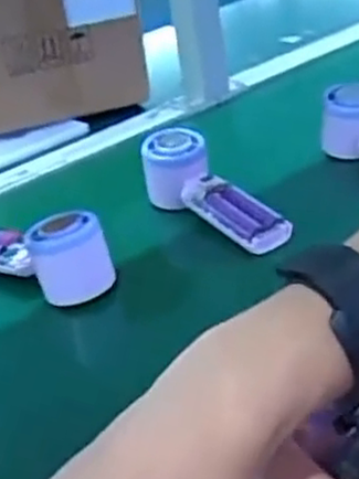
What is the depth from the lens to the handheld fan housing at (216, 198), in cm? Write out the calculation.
Edge pixels: (147, 136), (266, 253)
Actual span across the line of sight ≈ 14.2 cm
Span in pixels = √((266 − 147)² + (253 − 136)²) = 167 px
Focal length ≈ 810 px
Depth = focal length × actual span / span in pixels = 810 × 14.2 / 167 = 68.9 cm
